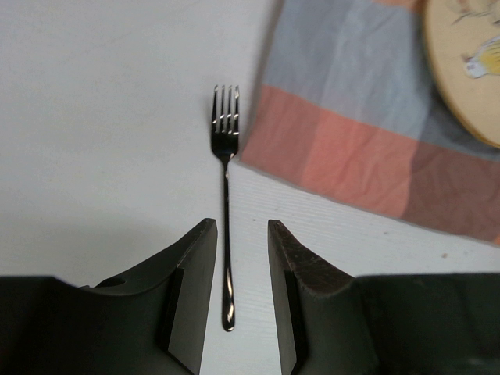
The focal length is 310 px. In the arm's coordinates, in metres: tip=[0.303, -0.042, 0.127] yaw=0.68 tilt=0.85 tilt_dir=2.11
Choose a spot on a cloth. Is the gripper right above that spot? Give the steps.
Cloth: at (355, 126)
Spot straight below the gripper: (225, 204)
Offset right in the image ≈ 0.115 m
Offset up in the image ≈ 0.067 m
Image right, in the arm's axes = (cos(yaw), sin(yaw)) = (cos(0.68), sin(0.68)) = (0.778, 0.629)
Image up, in the arm's axes = (-sin(yaw), cos(yaw)) = (-0.629, 0.778)
Move = offset right × image right + offset up × image up = 0.115 × (0.778, 0.629) + 0.067 × (-0.629, 0.778) = (0.047, 0.124) m
Goal = tip + move = (0.303, -0.042) + (0.047, 0.124) = (0.350, 0.082) m
Length of the move = √(0.047² + 0.124²) = 0.133 m
Lined up (within 0.02 m)? 0.133 ≥ 0.02, so no
